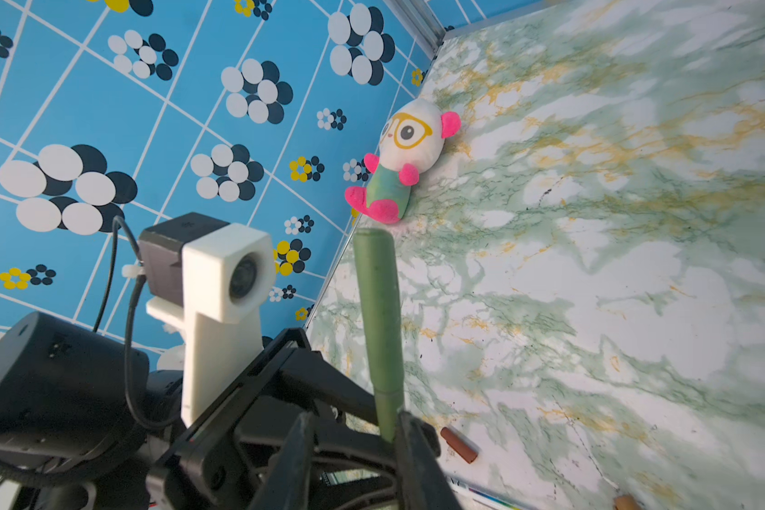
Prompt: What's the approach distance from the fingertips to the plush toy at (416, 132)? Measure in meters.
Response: Around 0.420 m to go.

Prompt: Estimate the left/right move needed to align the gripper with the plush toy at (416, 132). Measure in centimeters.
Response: Maybe 10.2 cm to the right.

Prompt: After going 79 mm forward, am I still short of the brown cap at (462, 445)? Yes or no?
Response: Yes

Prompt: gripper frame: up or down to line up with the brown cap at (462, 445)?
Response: Shift down.

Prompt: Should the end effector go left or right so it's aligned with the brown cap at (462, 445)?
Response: My answer: right.

